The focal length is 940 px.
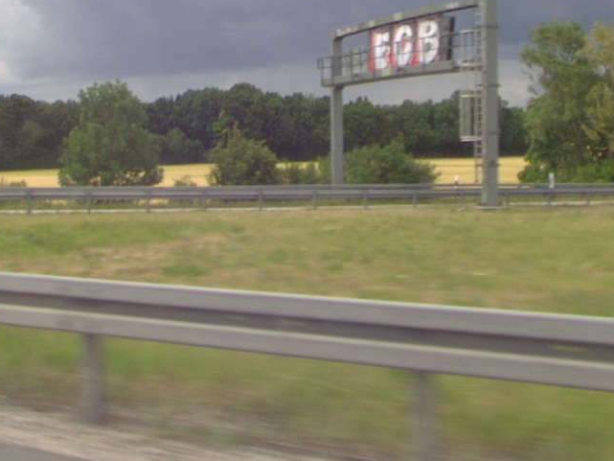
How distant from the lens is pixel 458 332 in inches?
346

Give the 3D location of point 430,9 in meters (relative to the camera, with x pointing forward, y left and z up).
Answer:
(36.97, -4.79, 8.33)

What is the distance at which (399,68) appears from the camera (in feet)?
122

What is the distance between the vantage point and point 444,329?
29.4 feet

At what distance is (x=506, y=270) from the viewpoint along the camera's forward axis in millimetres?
14172

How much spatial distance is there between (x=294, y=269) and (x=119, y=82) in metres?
32.9

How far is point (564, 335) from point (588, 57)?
49.5m

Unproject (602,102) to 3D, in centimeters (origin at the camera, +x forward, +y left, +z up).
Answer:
(5702, -1721, 734)

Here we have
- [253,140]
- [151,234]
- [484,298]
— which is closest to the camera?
[484,298]

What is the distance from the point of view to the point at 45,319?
214 inches

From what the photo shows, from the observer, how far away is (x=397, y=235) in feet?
67.8

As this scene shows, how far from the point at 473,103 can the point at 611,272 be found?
20172 millimetres

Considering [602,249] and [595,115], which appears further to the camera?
[595,115]

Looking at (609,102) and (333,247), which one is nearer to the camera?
(333,247)

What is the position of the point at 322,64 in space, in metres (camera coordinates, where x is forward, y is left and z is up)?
(44.08, -0.71, 7.49)

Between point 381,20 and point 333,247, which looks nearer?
point 333,247

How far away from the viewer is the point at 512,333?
29.9ft

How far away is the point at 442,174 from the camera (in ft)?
160

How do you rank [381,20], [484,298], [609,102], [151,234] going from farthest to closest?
1. [609,102]
2. [381,20]
3. [151,234]
4. [484,298]

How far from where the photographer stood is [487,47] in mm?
33840

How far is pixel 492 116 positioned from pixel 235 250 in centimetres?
1881

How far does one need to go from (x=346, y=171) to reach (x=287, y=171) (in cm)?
299

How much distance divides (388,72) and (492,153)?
6.48 meters
